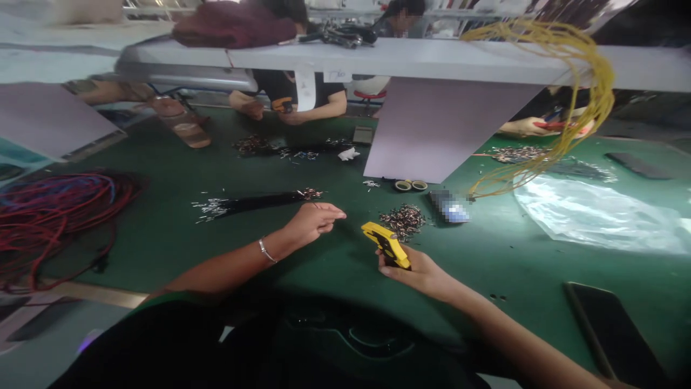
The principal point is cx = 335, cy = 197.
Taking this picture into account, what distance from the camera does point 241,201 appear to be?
466mm

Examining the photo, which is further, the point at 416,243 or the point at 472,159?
the point at 472,159

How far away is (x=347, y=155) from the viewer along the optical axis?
576mm

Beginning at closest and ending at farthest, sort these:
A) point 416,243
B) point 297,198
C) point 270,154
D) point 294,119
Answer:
1. point 416,243
2. point 297,198
3. point 270,154
4. point 294,119

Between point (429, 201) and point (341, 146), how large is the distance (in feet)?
1.281

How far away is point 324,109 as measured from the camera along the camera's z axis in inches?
28.72

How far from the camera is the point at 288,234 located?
0.939ft

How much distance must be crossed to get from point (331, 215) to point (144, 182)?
0.589 meters

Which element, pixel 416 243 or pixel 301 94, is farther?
pixel 416 243

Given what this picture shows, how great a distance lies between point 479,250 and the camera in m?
0.387

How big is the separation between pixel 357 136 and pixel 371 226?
537mm

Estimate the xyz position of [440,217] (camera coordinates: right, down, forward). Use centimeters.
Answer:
(27.1, 7.0, 44.2)

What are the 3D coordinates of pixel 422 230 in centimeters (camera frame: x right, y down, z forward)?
(21.3, 10.9, 41.5)

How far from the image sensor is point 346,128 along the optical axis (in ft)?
2.522

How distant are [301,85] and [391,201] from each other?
0.378 metres

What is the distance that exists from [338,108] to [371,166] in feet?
1.687

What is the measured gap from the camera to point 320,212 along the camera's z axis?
306 mm

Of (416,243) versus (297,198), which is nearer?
(416,243)

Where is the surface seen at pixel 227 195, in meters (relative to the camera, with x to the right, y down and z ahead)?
(-0.304, -0.003, 0.482)

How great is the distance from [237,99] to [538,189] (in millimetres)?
1196

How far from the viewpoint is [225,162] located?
22.47 inches

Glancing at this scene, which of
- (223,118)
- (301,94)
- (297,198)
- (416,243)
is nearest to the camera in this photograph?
(301,94)

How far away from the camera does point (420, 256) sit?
271mm
